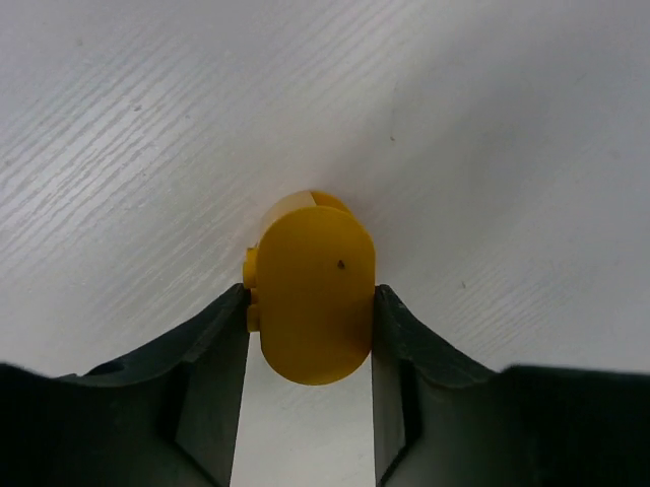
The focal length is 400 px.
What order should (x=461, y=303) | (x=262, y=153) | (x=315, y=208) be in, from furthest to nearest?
(x=461, y=303), (x=262, y=153), (x=315, y=208)

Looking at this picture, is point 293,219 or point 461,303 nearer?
point 293,219

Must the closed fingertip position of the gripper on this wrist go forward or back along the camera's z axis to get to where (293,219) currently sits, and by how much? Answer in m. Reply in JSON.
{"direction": "back", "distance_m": 0.030}

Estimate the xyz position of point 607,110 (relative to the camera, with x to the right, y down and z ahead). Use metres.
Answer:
(0.110, -0.054, 0.151)

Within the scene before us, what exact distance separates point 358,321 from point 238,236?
0.178 ft

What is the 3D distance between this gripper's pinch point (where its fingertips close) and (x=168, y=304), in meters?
0.053

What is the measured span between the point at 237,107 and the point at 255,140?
1.2 cm

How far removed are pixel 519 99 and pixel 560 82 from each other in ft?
0.054

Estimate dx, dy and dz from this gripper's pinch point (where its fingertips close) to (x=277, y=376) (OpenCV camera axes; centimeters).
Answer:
(-1.3, 3.7, 1.7)

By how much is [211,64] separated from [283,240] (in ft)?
0.211

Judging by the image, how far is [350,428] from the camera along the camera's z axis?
179 millimetres

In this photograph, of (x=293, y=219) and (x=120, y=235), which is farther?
(x=120, y=235)

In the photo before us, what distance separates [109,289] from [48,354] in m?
0.037

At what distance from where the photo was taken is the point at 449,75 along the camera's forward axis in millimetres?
140

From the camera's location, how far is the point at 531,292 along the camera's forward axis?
0.170 m

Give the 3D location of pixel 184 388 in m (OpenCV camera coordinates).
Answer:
(-0.027, 0.027, 0.077)

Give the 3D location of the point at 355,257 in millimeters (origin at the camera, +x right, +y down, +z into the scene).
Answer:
(11, 2, 123)

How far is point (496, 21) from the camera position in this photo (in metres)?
0.137

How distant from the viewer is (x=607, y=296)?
0.576ft

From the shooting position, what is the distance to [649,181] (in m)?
0.161

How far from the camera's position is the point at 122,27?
12.4 cm

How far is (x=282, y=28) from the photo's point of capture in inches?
5.09

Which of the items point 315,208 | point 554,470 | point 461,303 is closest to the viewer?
point 554,470

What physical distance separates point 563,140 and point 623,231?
5.1cm

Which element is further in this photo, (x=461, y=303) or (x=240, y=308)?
(x=461, y=303)

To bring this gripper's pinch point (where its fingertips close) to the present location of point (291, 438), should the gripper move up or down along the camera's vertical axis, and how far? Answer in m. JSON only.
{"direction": "down", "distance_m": 0.068}

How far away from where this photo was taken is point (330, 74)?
0.135 meters
